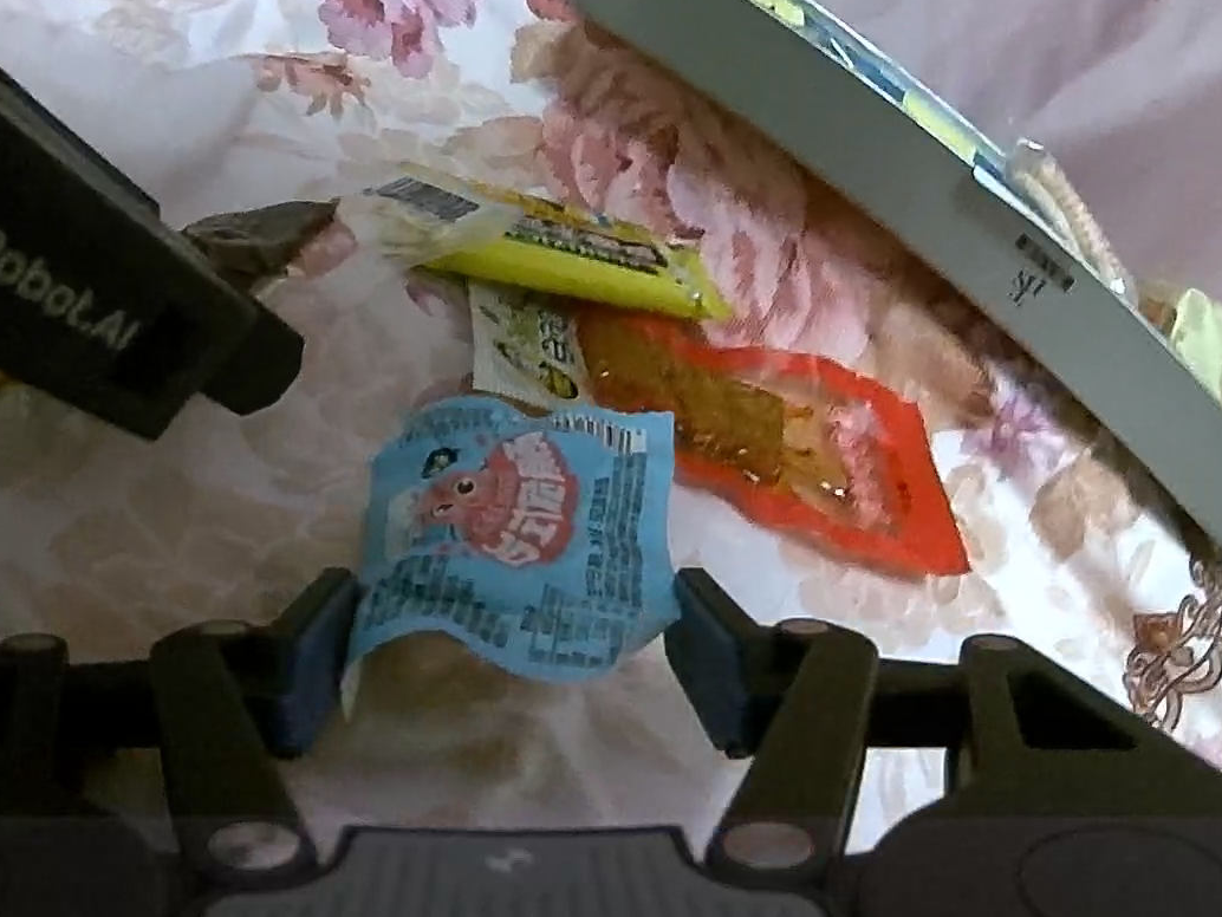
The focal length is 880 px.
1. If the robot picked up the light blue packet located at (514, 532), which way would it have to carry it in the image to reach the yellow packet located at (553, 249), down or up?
Up.
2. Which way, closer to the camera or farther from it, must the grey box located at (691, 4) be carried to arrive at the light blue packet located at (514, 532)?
Closer.
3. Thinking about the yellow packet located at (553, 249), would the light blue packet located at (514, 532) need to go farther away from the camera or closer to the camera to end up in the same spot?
Farther.
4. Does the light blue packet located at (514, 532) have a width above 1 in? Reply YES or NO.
YES.
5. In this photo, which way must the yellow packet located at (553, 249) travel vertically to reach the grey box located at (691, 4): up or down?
Up.
